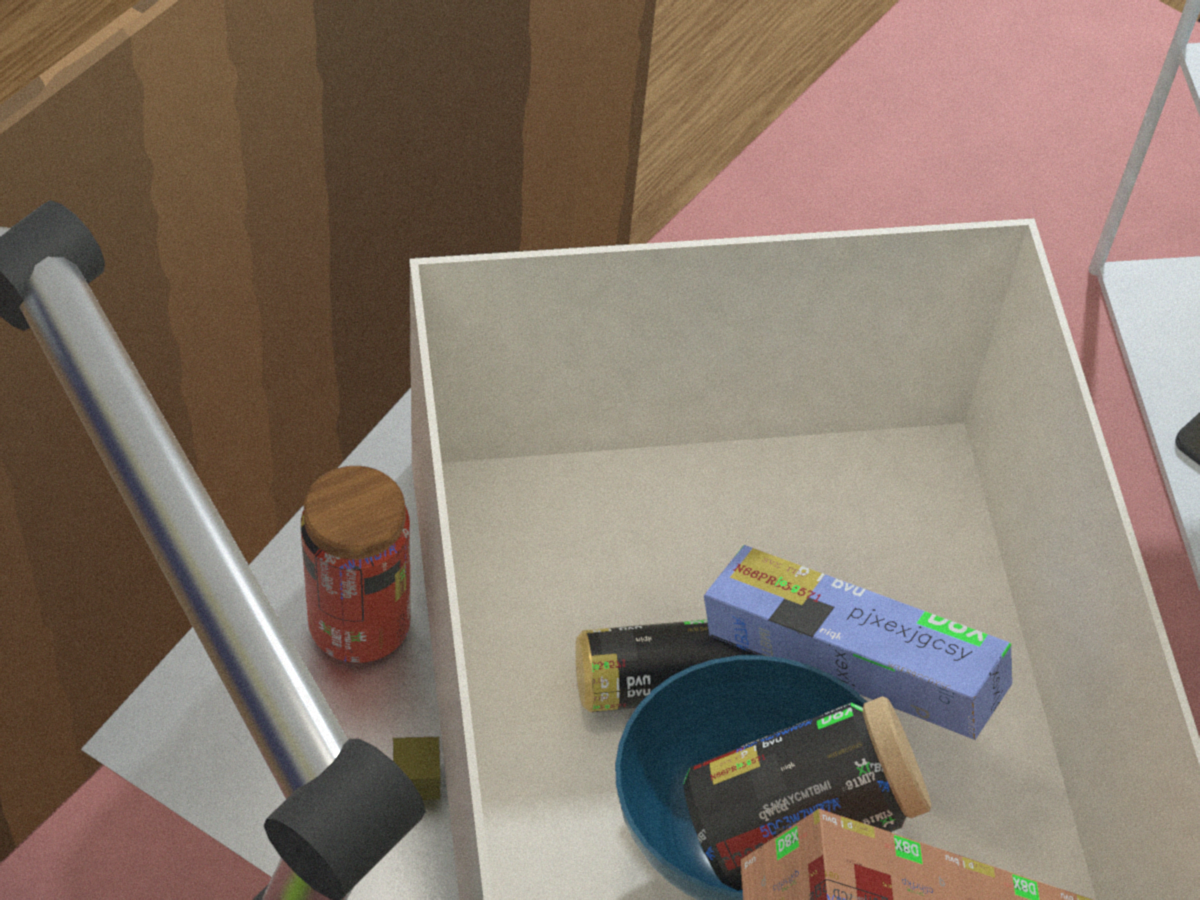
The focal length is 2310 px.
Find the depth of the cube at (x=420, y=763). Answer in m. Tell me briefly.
I'd estimate 1.44m.
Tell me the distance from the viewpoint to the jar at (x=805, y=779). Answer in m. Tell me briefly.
Roughly 1.29m from the viewpoint.
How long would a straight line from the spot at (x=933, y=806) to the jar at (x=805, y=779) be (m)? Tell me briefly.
roughly 0.21m
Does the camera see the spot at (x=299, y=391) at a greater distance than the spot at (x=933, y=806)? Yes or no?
Yes.
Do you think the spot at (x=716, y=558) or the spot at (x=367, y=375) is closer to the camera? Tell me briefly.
The spot at (x=716, y=558) is closer.
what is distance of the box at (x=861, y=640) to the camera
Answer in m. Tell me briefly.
About 1.40m from the camera.
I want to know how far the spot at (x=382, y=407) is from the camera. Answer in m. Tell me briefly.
Depth: 2.35m.
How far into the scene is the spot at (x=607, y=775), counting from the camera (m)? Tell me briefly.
I'd say 1.47m.
